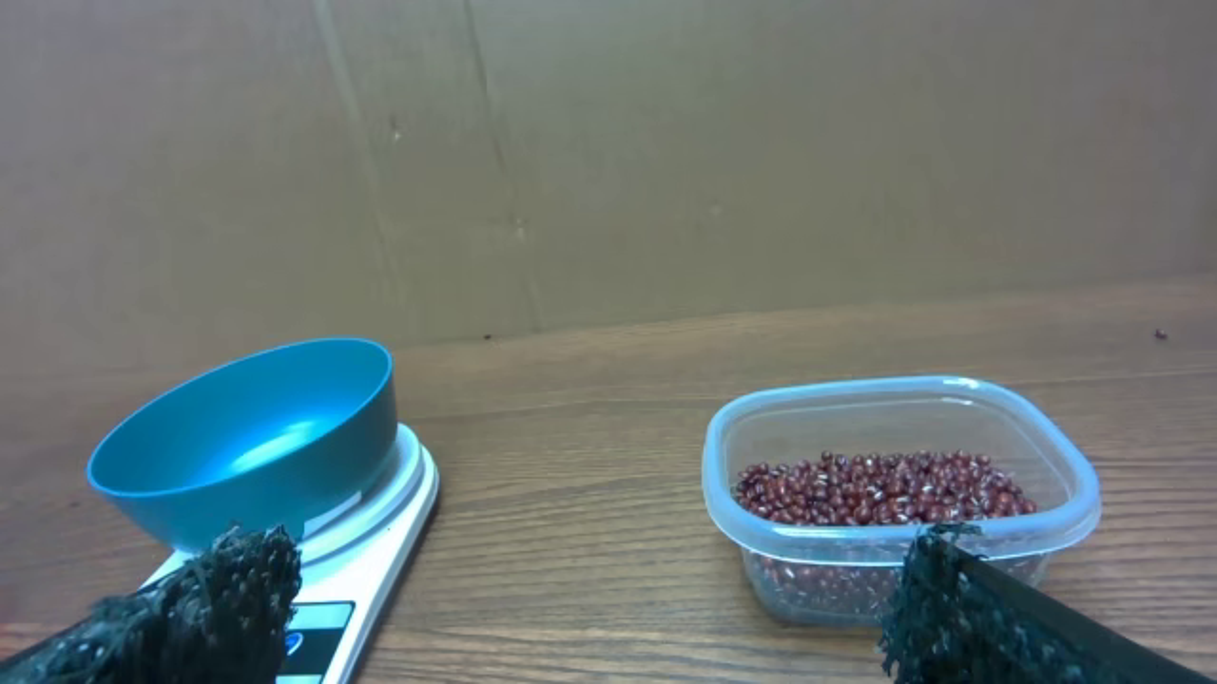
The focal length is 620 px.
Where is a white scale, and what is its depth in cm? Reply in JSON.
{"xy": [362, 540], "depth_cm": 35.7}
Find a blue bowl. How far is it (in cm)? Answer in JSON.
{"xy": [259, 443], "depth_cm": 42.9}
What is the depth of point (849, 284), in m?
0.589
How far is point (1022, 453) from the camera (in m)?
0.294
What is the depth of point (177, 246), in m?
0.667
